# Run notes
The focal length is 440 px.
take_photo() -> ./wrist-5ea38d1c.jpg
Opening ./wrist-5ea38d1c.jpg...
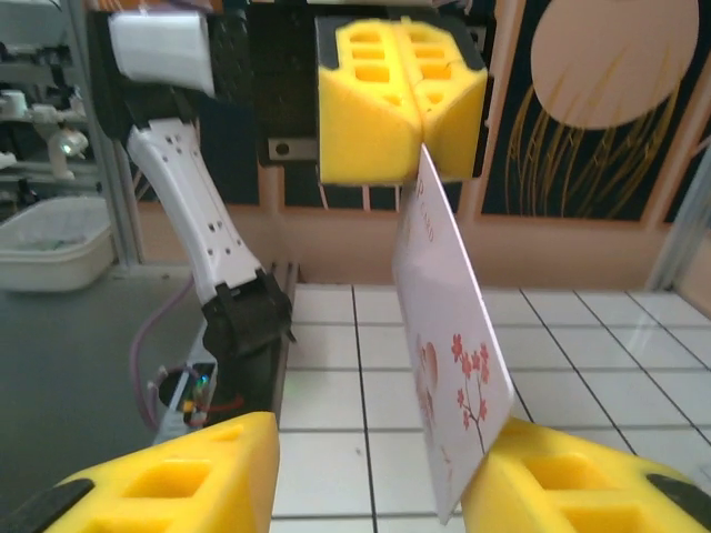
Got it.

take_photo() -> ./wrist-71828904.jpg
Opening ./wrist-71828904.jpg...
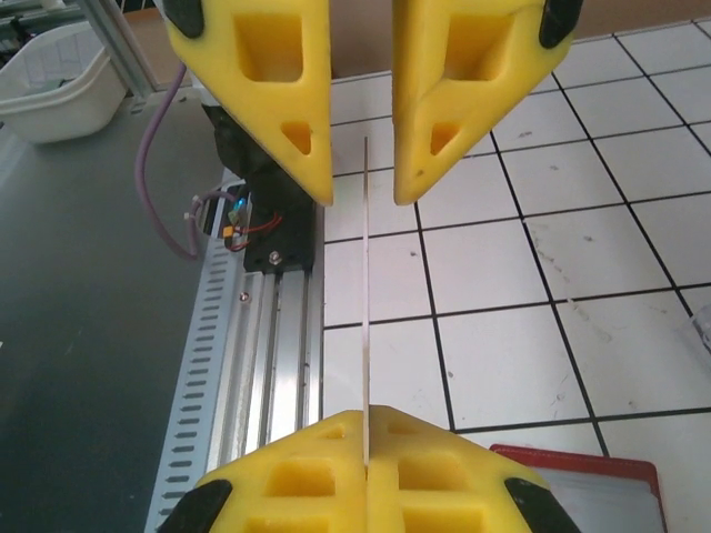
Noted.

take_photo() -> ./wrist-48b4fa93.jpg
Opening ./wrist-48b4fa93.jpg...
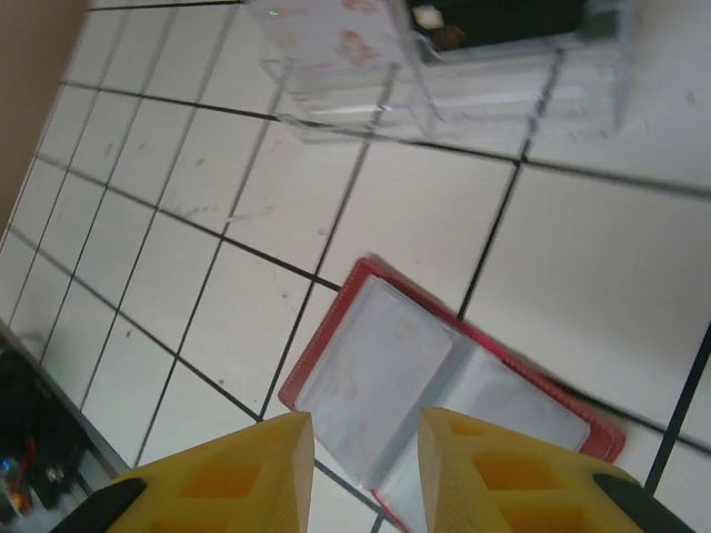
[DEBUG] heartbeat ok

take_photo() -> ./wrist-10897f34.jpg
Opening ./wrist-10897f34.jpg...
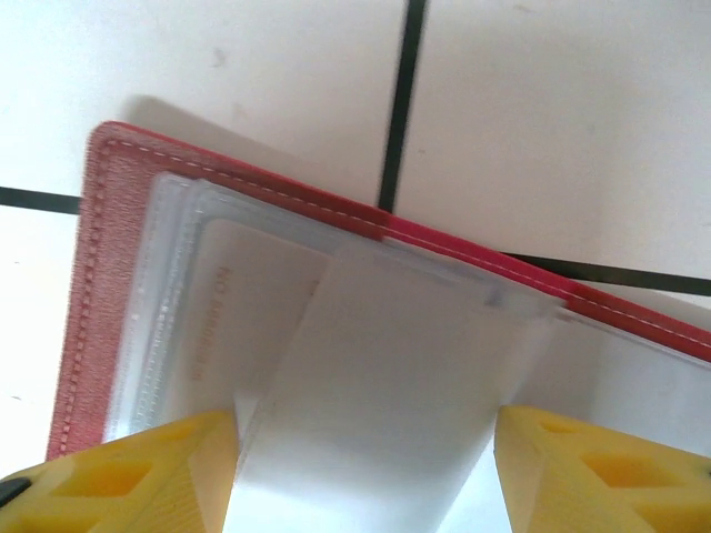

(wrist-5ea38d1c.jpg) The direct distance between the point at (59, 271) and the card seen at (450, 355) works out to 72.7 cm.
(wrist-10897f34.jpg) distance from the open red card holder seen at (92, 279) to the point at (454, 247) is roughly 7.8 cm
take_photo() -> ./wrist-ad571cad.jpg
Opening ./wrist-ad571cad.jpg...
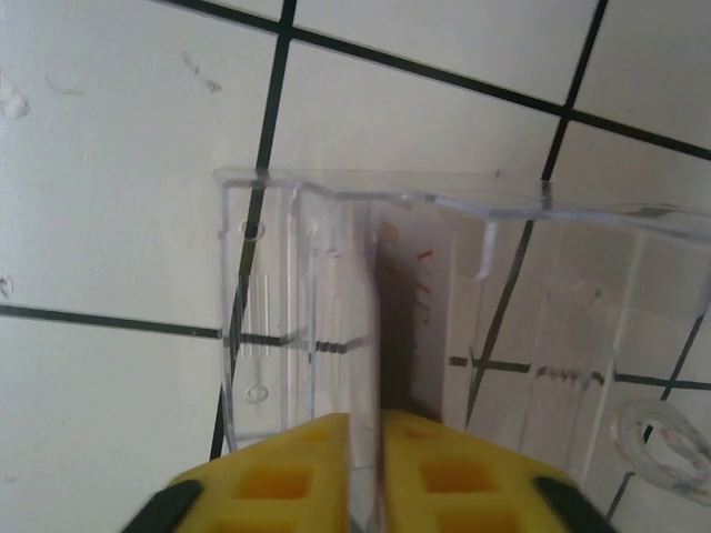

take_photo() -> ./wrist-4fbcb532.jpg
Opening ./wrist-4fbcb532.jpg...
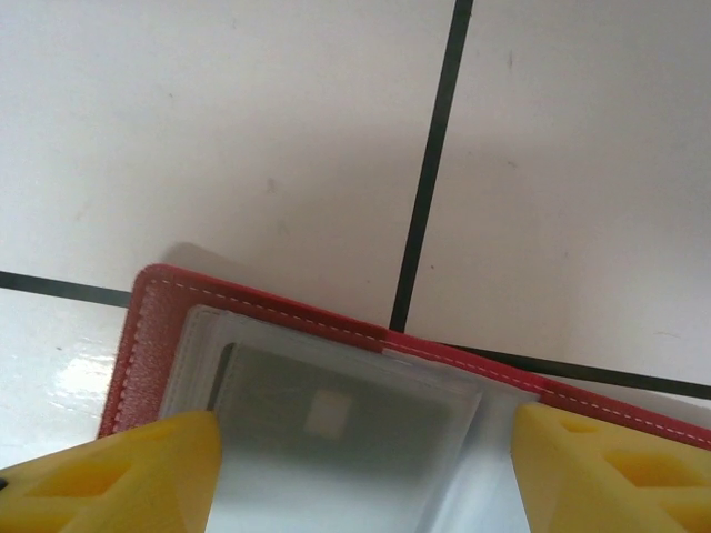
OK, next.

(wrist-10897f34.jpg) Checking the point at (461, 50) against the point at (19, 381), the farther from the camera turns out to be the point at (19, 381).
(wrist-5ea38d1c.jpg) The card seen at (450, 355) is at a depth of 8.9 cm.
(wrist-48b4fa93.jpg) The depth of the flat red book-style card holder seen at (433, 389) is 22.1 cm.
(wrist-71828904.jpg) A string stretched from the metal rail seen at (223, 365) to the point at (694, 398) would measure 36.6 cm.
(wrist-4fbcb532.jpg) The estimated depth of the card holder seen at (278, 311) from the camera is 10.0 cm.
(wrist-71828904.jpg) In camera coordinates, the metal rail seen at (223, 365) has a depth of 38.7 cm.
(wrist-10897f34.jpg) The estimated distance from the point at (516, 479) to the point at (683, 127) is 7.6 cm.
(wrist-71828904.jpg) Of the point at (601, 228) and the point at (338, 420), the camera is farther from the point at (601, 228).
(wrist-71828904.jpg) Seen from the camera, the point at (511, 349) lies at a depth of 35.3 cm.
